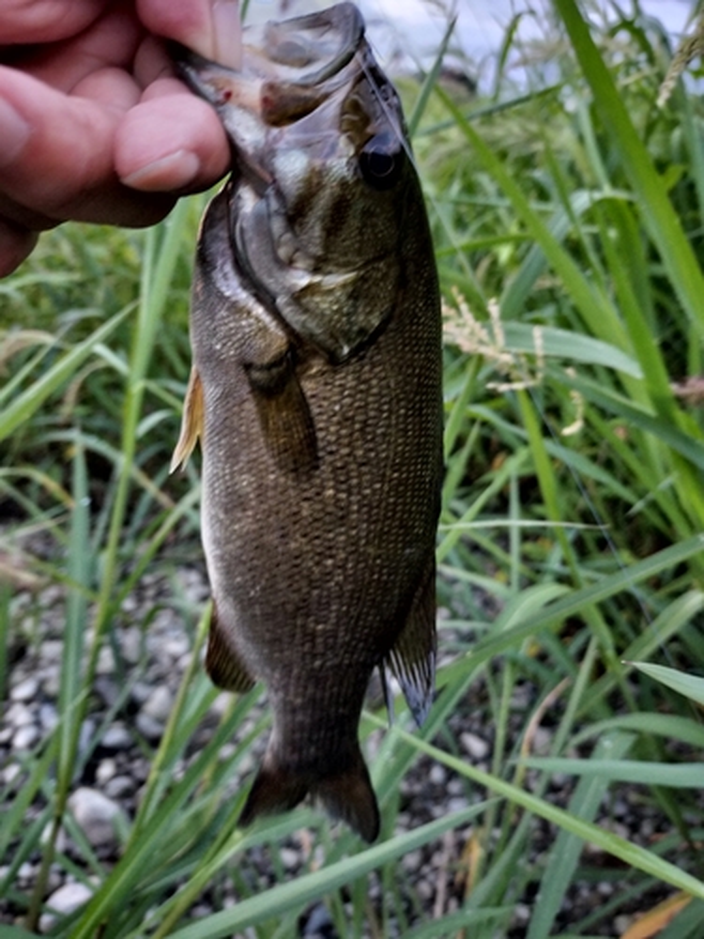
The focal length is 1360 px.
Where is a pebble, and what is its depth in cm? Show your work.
Pixel: (94, 815)
Endpoints: (79, 789), (111, 842)
Apparent span = sqrt((111 - 79)^2 + (842 - 789)^2) = 62 px
Actual span: about 3.5 cm
Distance = focal length * actual span / apparent span = 1360 * 3.5 / 62 = 76.8 cm
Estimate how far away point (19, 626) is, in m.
0.89
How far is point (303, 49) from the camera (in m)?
0.50
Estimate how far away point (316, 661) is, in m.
0.54
